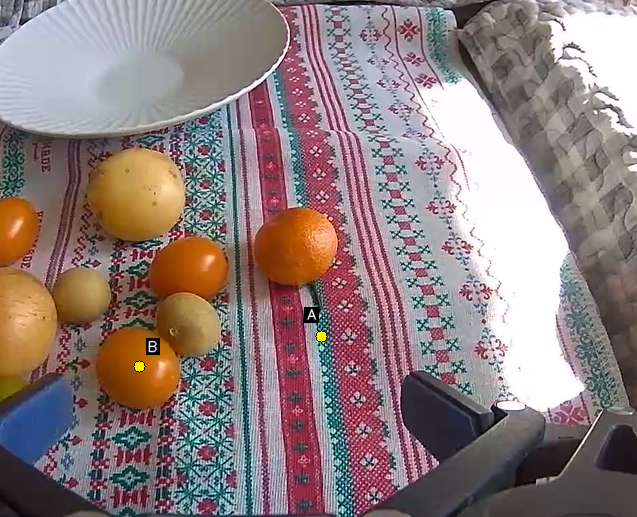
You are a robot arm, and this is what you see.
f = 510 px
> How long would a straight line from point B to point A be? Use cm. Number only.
8.1
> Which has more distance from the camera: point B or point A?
point A
